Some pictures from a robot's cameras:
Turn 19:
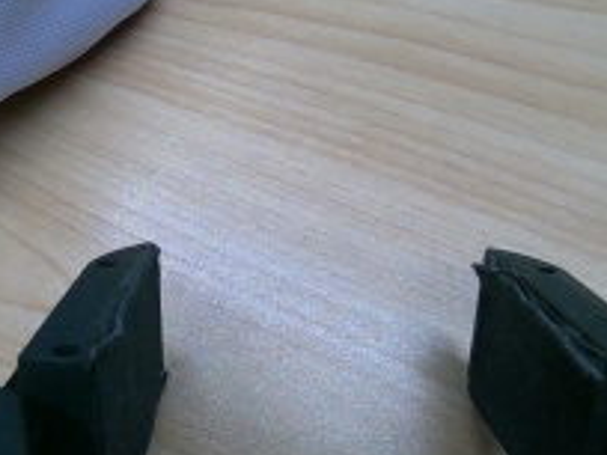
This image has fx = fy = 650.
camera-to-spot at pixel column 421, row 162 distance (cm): 13
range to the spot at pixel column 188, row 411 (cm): 10
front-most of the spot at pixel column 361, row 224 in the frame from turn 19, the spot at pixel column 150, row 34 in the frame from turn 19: spot at pixel column 361, row 224 in the frame from turn 19
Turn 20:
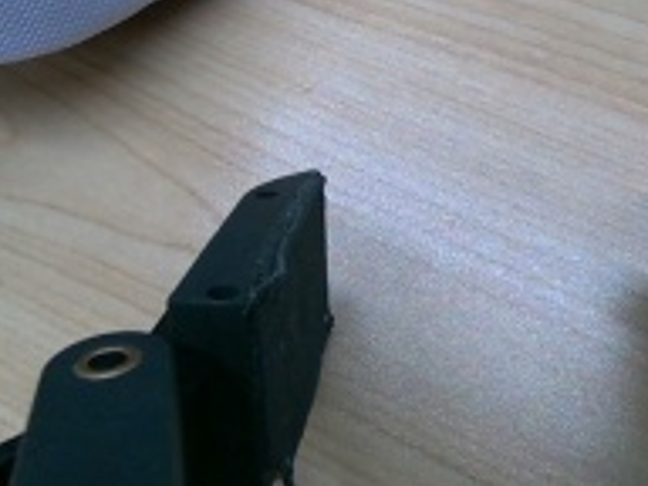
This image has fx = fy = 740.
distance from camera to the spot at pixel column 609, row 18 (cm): 13
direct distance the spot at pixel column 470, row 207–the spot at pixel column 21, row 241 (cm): 7
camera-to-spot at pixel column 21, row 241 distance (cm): 12
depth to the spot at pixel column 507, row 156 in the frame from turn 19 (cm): 14
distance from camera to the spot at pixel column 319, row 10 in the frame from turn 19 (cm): 16
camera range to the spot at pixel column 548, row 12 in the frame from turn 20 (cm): 13
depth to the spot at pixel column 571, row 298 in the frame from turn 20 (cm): 11
